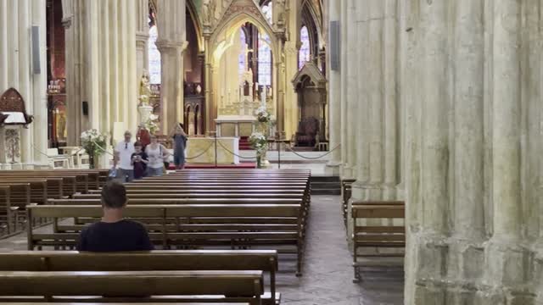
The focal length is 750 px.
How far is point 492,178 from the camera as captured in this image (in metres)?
5.25

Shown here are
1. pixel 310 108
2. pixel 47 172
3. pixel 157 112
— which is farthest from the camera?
pixel 157 112

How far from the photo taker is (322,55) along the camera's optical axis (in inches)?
1789

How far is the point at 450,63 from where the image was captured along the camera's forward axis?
5.54m

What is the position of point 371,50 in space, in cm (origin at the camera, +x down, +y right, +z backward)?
(-157, 153, -1161)

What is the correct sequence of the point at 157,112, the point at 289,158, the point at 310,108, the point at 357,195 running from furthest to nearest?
the point at 157,112, the point at 310,108, the point at 289,158, the point at 357,195

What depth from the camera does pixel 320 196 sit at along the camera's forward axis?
1956cm

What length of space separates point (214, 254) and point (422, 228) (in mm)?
1618

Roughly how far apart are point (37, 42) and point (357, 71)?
12.3 m

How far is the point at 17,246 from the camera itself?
34.6 feet

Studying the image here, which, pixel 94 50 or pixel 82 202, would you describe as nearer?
pixel 82 202

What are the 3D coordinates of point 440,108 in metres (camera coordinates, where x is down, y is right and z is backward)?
(-0.33, 1.25, -5.57)

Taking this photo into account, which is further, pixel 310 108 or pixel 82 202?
pixel 310 108

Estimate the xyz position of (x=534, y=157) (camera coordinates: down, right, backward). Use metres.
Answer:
(0.03, 1.75, -5.02)

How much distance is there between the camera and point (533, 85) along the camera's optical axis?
5078 mm

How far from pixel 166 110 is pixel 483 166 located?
31.0 metres

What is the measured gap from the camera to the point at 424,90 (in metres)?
5.70

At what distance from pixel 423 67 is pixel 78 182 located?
436 inches

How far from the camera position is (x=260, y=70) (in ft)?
159

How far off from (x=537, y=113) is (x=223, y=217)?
4402mm

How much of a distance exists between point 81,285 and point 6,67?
60.0ft

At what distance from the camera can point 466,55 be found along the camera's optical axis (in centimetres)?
540

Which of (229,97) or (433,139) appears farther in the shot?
(229,97)
